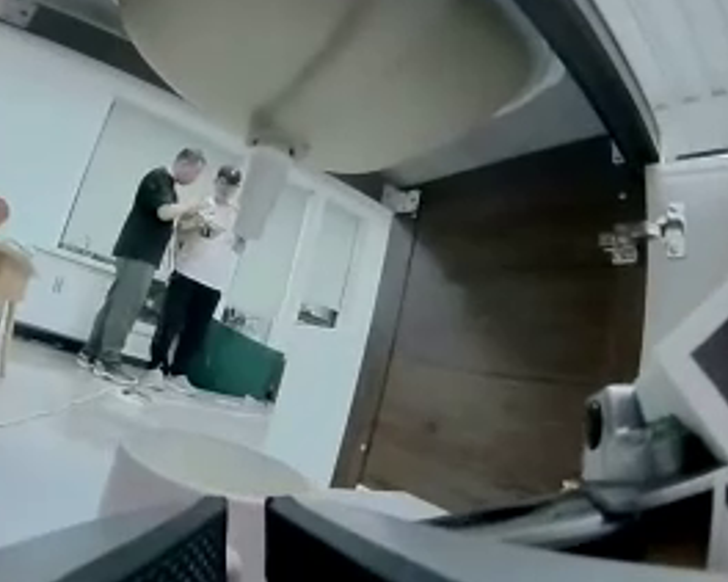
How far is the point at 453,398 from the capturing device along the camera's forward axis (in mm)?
624

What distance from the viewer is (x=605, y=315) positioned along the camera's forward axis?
49.9 centimetres

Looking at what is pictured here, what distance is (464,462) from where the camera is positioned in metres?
0.58

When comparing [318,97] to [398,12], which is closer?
[398,12]

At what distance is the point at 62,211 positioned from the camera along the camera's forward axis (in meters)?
2.98

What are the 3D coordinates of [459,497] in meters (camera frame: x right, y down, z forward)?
(0.143, 0.283, 0.566)

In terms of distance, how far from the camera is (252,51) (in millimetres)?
344

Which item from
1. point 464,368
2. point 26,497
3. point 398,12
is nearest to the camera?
point 26,497

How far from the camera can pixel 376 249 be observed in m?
5.33

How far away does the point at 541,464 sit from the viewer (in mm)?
501

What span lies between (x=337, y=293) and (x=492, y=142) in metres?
4.58

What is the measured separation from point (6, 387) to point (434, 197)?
155.7 centimetres

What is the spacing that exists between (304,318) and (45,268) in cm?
292.4

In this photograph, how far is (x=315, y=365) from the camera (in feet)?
5.88

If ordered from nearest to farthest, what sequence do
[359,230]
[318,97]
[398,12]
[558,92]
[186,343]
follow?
[398,12] → [318,97] → [558,92] → [186,343] → [359,230]

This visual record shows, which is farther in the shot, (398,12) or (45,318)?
(45,318)

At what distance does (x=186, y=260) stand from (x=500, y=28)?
2.60m

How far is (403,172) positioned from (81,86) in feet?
12.78

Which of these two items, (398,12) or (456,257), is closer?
(398,12)

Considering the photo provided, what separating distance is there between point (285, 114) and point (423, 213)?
0.42 meters

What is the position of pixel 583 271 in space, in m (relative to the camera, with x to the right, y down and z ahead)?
(0.279, -0.025, 0.536)

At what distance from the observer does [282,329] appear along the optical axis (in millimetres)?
4608

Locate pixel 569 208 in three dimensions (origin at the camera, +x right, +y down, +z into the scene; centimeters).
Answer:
(28.0, -10.9, 57.1)
